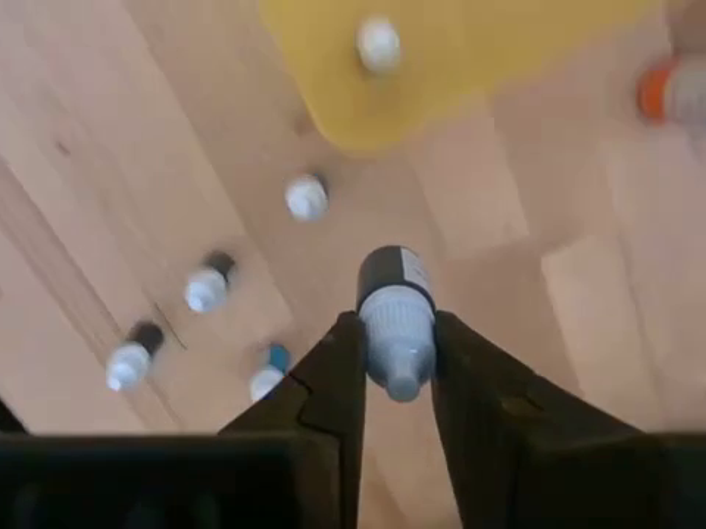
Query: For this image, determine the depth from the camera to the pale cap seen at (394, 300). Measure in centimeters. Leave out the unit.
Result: 10.0
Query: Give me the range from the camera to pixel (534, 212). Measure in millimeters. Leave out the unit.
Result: 260
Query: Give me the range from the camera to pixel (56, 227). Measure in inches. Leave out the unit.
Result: 9.8
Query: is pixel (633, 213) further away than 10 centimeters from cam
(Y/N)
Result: Y
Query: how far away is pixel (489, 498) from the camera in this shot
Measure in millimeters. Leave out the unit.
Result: 71
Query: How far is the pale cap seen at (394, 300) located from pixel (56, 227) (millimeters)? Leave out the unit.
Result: 225
